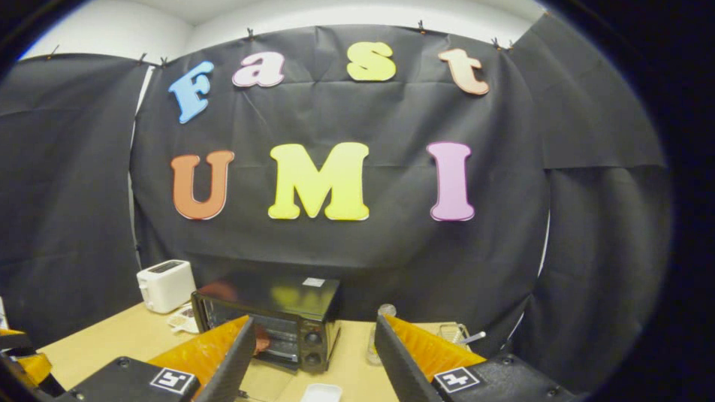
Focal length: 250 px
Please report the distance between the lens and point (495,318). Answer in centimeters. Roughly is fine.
75 cm
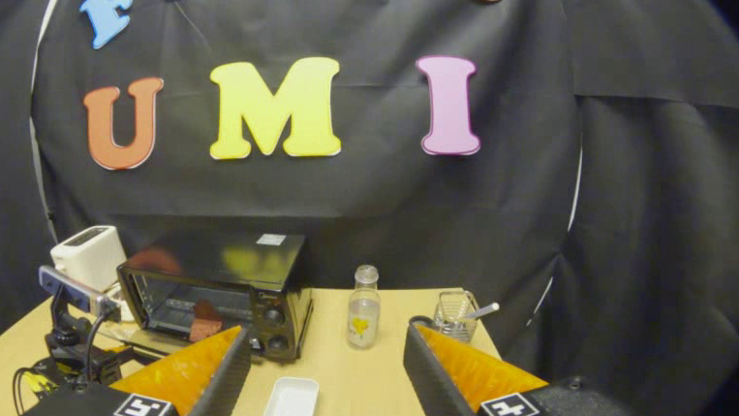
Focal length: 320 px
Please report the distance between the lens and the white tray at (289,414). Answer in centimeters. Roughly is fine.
37 cm
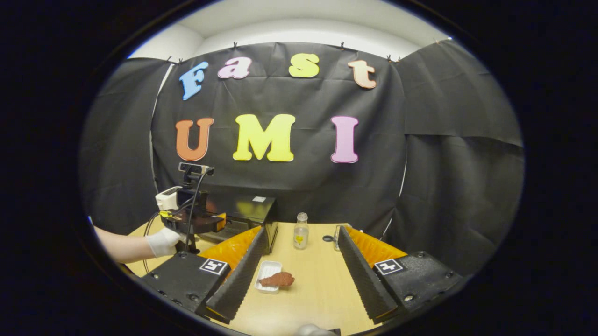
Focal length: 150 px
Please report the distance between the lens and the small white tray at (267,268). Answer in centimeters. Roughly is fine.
42 cm
